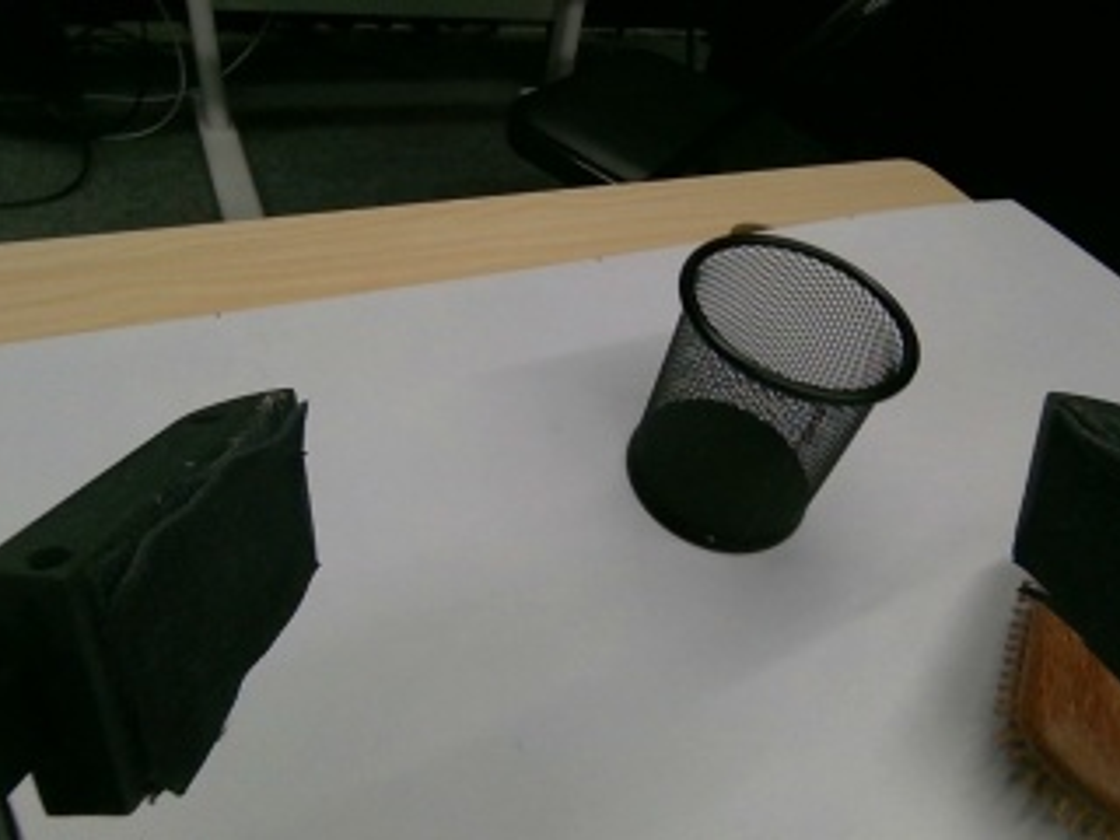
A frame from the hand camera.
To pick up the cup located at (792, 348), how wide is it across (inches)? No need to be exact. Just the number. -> 3
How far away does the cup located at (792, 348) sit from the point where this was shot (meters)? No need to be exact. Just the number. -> 0.33
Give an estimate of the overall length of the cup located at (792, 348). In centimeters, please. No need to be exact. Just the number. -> 13
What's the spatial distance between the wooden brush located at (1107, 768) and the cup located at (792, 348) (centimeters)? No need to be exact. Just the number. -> 19
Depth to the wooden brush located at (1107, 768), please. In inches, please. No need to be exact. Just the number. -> 10
